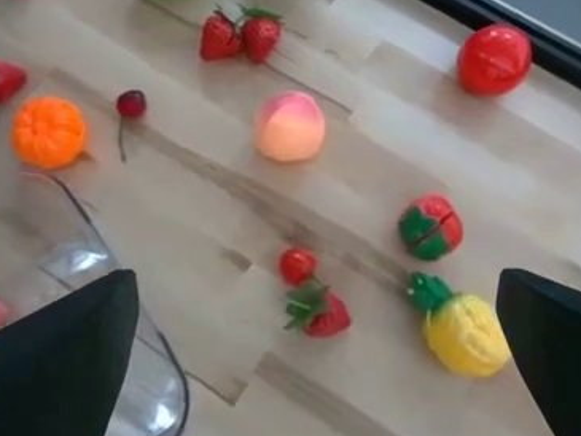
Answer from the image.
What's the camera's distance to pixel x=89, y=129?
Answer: From the lens, pixel x=89, y=129 is about 398 millimeters away.
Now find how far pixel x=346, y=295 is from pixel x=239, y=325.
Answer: The distance from pixel x=239, y=325 to pixel x=346, y=295 is 78 millimeters.
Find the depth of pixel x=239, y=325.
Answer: Pixel x=239, y=325 is at a depth of 362 millimeters.
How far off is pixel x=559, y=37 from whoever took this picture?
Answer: From the viewpoint of this photo, pixel x=559, y=37 is 433 millimeters away.
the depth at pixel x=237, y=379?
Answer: The image puts pixel x=237, y=379 at a depth of 352 millimeters.
